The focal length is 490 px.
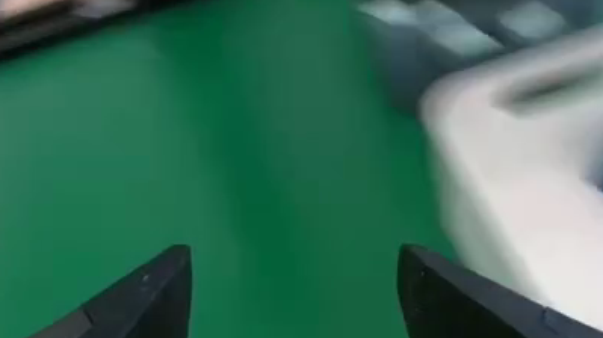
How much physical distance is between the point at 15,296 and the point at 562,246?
1.070 ft

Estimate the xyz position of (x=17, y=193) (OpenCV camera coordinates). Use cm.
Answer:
(-22.5, 1.9, 36.4)

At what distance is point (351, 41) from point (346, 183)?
14.2 centimetres

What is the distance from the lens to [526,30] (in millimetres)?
299

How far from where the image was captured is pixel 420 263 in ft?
0.318

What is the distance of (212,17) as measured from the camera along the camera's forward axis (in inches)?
18.18

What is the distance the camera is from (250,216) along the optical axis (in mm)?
312

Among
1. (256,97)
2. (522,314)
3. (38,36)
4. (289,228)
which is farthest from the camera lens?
(38,36)

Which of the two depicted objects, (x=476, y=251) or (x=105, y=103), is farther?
(x=105, y=103)

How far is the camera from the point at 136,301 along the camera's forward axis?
0.074 meters

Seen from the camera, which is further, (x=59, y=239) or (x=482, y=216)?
(x=59, y=239)

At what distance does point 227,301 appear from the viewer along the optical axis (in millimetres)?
277

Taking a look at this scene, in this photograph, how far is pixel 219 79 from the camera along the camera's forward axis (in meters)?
0.404

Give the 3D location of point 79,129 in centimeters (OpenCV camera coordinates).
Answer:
(-18.9, -3.4, 39.9)

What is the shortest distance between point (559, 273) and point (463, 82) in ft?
0.344

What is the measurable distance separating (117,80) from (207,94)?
0.099 meters

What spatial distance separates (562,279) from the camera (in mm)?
247

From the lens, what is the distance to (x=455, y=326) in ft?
0.274

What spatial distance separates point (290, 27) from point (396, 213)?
0.209 metres

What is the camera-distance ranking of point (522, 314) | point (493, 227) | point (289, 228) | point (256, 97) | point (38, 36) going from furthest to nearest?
point (38, 36) > point (256, 97) > point (289, 228) > point (493, 227) > point (522, 314)

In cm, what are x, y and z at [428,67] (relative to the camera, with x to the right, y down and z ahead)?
(7.6, -6.2, 30.9)

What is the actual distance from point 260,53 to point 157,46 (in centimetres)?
10.7
